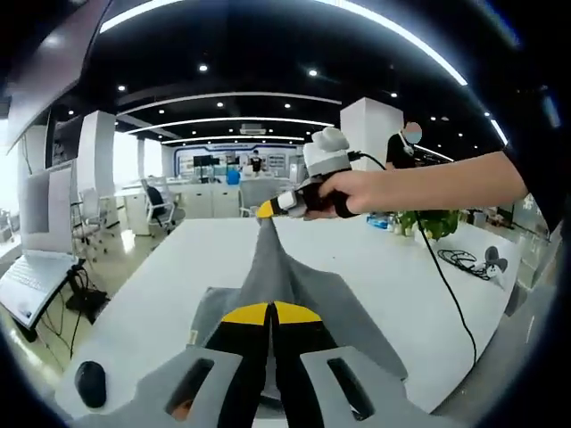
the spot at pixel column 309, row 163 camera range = 0.27 metres
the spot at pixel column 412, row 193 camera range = 0.18 metres
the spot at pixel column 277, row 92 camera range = 3.36 metres
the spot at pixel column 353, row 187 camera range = 0.24 metres
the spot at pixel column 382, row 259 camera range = 0.62 metres
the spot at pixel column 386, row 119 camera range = 2.96 metres
